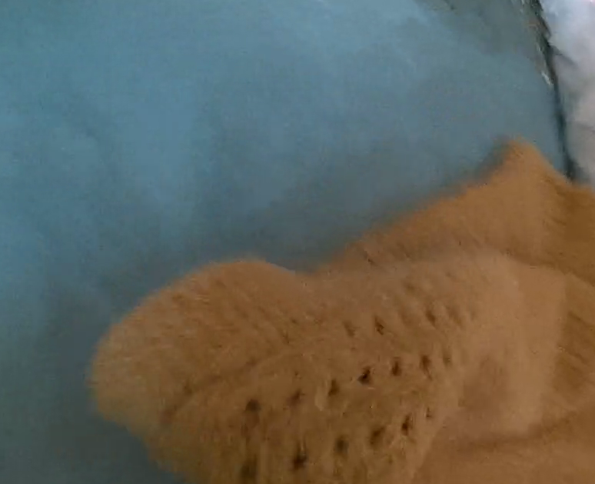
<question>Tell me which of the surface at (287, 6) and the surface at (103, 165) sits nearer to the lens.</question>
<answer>The surface at (287, 6) and the surface at (103, 165) differ in depth, and the closer of them is the surface at (103, 165).</answer>
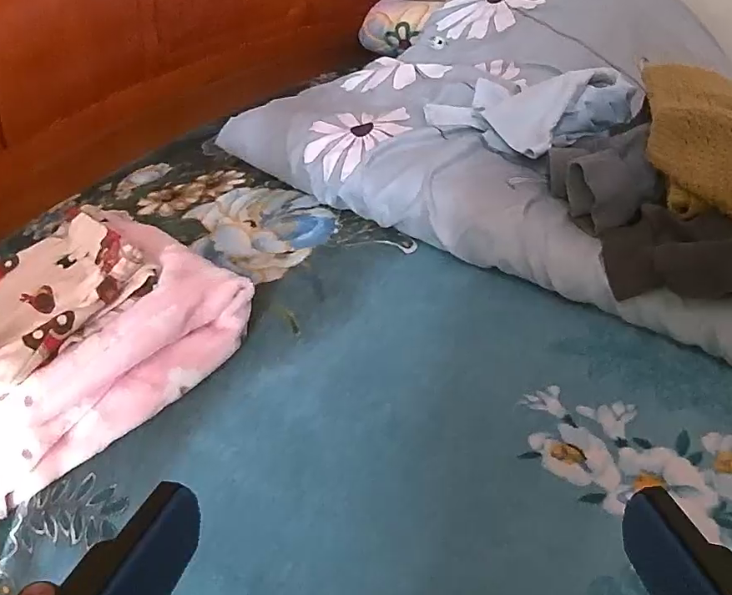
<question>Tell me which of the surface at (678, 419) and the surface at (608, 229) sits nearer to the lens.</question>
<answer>The surface at (678, 419) and the surface at (608, 229) differ in depth, and the closer of them is the surface at (678, 419).</answer>
